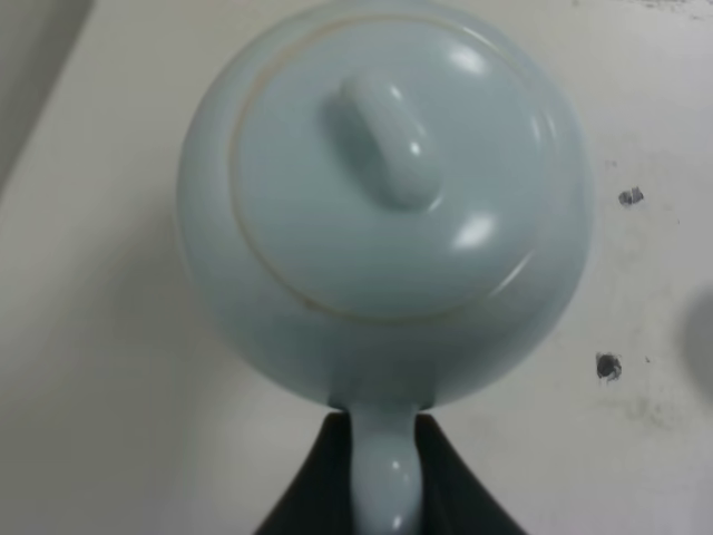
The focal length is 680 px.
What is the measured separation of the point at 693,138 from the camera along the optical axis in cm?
30.2

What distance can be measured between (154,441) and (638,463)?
17.7 cm

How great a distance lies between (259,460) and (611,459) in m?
0.127

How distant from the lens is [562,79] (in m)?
0.321

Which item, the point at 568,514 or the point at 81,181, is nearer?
the point at 568,514

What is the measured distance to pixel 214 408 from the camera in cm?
26.2

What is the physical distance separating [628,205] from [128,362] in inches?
8.54

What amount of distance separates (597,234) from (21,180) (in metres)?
0.258

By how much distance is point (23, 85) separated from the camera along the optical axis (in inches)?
13.41

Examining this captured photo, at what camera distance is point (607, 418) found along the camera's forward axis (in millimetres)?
251

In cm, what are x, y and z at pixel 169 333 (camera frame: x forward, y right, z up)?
(27.7, -7.6, -2.8)

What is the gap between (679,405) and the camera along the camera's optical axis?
0.825ft

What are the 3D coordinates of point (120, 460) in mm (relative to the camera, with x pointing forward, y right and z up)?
(254, -88, -72)

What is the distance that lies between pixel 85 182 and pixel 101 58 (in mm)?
75

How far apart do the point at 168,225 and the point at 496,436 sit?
16.4 cm

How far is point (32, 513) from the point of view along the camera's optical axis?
0.247m

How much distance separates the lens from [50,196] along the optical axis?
12.22 inches

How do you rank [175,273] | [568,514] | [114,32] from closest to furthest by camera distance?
[568,514] < [175,273] < [114,32]

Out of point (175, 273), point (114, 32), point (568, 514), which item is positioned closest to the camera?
point (568, 514)

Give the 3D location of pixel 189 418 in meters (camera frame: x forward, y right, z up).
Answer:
(0.260, -0.064, -0.058)

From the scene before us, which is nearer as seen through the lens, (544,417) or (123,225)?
(544,417)

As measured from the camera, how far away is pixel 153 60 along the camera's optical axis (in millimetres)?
343

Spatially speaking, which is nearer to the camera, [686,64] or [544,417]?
[544,417]
